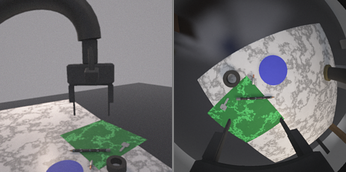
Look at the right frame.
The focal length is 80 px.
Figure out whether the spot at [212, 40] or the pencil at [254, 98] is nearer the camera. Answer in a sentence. Comparing how far the pencil at [254, 98] and the spot at [212, 40] are from the camera, the nearer is the pencil at [254, 98].
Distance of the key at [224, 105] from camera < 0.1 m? no
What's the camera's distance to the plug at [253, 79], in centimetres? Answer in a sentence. From the viewpoint of this photo, the plug at [253, 79] is 24 cm away.
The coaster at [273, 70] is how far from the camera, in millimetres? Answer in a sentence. From where the picture was taken, the coaster at [273, 70] is about 249 mm away.
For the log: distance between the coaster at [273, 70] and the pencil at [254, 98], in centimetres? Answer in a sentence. The direct distance between the coaster at [273, 70] and the pencil at [254, 98] works out to 11 cm.
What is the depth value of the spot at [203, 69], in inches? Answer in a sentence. Along the camera's viewing axis, the spot at [203, 69] is 34 in out.
